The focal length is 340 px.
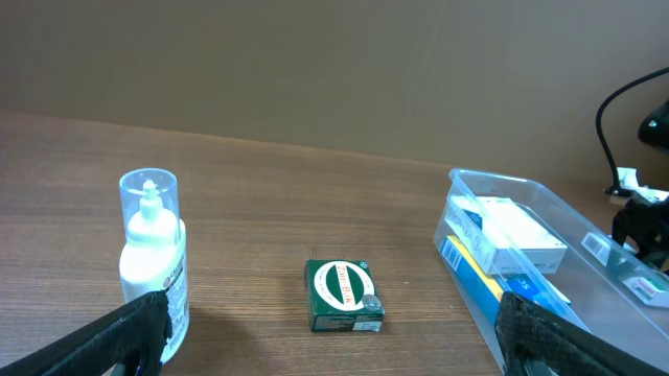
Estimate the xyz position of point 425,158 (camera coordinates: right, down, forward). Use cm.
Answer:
(17.9, -6.2, 68.2)

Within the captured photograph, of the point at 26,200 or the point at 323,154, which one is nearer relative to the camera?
the point at 26,200

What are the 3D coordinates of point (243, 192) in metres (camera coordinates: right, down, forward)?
(-0.124, 0.005, 0.451)

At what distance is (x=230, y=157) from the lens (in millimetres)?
534

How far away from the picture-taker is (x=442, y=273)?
0.39 metres

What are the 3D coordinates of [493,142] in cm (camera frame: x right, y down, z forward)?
(32.0, -9.4, 68.7)

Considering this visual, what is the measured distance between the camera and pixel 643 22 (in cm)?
59.8

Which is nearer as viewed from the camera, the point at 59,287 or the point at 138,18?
the point at 59,287

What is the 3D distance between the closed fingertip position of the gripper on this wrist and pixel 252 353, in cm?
19.9

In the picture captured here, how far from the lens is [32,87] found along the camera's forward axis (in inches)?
19.97

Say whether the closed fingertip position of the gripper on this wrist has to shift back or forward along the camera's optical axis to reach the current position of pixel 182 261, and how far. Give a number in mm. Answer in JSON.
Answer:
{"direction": "forward", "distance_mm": 121}

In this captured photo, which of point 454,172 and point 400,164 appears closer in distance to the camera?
point 454,172

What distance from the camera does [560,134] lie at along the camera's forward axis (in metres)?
0.70

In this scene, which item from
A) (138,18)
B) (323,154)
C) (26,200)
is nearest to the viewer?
(26,200)

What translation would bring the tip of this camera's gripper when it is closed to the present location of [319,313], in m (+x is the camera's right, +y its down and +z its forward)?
(-0.013, 0.069, 0.184)

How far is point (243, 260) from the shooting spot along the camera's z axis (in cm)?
34.3

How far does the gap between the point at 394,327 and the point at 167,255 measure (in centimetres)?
20.7

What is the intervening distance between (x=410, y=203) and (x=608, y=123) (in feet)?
1.71

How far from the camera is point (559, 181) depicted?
0.74 meters

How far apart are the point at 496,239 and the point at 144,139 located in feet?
1.69

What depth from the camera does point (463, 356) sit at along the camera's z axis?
11.62 inches

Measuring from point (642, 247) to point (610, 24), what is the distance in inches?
16.80

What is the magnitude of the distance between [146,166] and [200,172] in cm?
7.0

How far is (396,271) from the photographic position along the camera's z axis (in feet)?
1.24

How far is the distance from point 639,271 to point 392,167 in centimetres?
37.8

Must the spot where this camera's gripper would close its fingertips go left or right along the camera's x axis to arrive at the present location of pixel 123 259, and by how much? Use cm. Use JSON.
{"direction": "left", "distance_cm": 12.4}

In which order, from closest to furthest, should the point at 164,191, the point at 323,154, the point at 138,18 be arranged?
1. the point at 164,191
2. the point at 138,18
3. the point at 323,154
